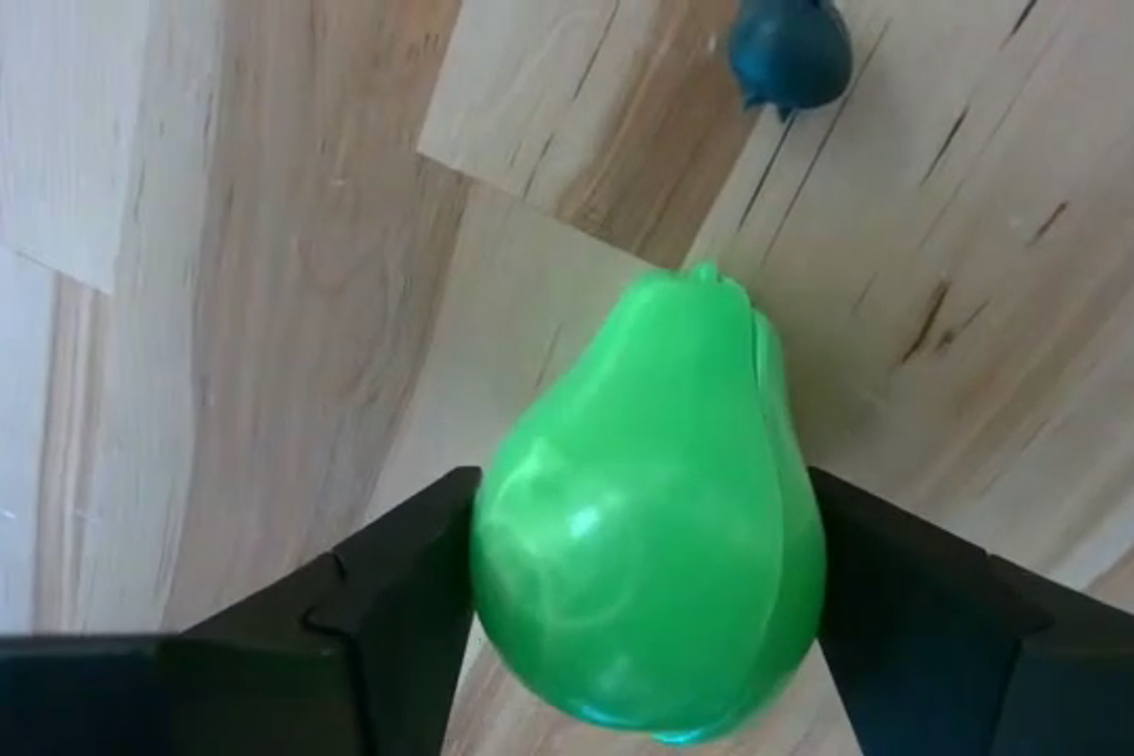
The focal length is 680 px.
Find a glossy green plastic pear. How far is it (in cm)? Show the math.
Location: (649, 538)
Endpoints: (535, 692), (784, 392)
Size in pixels = sqrt((784 - 535)^2 + (692 - 392)^2) = 390 px
Physical size: about 4.9 cm
Distance from the camera = focal length * physical size / size in pixels = 680 * 4.9 / 390 = 8.5 cm
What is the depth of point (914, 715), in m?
0.073
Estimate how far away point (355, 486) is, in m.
0.131
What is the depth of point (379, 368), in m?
0.120
